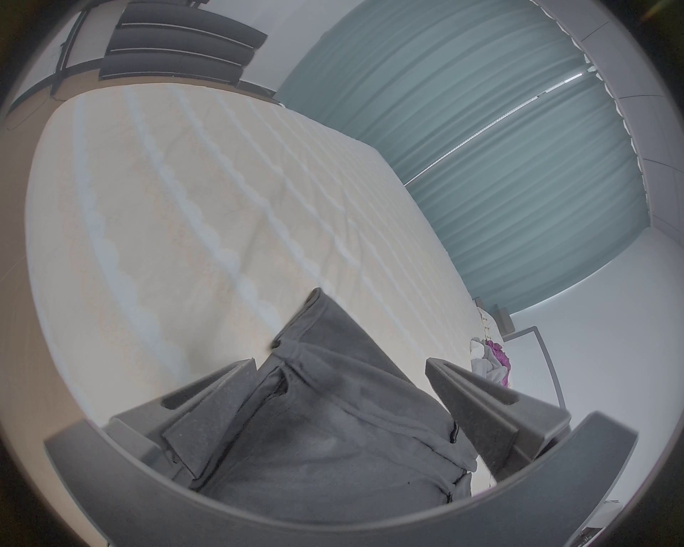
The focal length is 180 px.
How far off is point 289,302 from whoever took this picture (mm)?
169 mm.
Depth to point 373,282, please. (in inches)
11.5 in.
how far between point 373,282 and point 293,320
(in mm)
163 mm.
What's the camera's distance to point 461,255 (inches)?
55.4 in.
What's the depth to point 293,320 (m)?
0.161 m.
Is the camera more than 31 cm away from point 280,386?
No.
